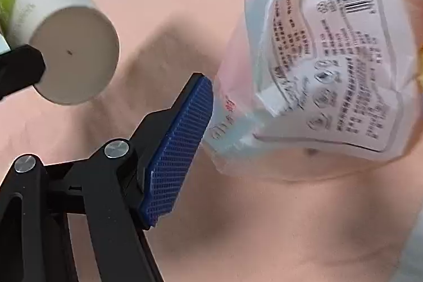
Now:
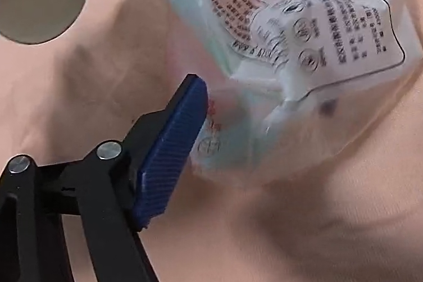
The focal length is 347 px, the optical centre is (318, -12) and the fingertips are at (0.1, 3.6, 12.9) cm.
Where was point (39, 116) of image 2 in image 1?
[55, 152]
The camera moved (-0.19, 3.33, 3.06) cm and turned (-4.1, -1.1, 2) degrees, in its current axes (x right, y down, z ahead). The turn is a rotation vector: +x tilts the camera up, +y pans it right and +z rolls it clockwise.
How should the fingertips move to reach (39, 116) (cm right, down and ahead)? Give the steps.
Same point in image 1: (55, 152)
Lens distortion: large, but it mostly cancels out here
Without the rotation = (55, 152) rotated by (4.1, 1.1, -2) degrees = (78, 129)
Parallax in x = 78 − 39 = 39 px
Pixels from centre = 78 − 318 = -240 px
Depth = (focal length × move right − pixels from centre × move ahead) ÷ parallax = (347 × (-0.19) − (-240) × 3.06) ÷ 39 = (-65.93 − (-734.4)) ÷ 39 = 668.47 ÷ 39 = 17.1 cm
Right of the camera ≈ -19.6 cm
Down from the camera ≈ 9.0 cm
From the fingertips = (right, down, depth) − fingertips = (-19.6, 9.0, 17.1) − (0.1, 3.6, 12.9) = (-19.7, 5.4, 4.2) cm
Between the fingers? no
